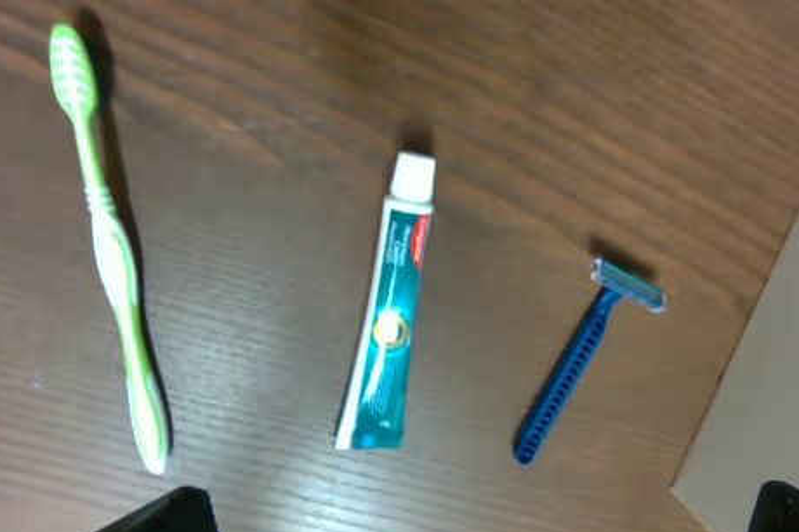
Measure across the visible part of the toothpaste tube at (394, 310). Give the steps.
True size ~ 14.3 cm
Opposite edges: (367, 448), (426, 156)
Size in pixels = sqrt((426 - 367)**2 + (448 - 156)**2) = 298 px
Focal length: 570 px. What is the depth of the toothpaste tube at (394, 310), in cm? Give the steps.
Distance = focal length * true size / size in pixels = 570 * 14.3 / 298 = 27.4 cm
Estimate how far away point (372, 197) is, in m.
0.253
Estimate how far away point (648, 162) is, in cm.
27.5
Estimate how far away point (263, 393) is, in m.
0.268
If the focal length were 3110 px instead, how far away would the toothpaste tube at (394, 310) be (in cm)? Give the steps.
Distance = focal length * true size / size in pixels = 3110 * 14.3 / 298 = 149.2 cm
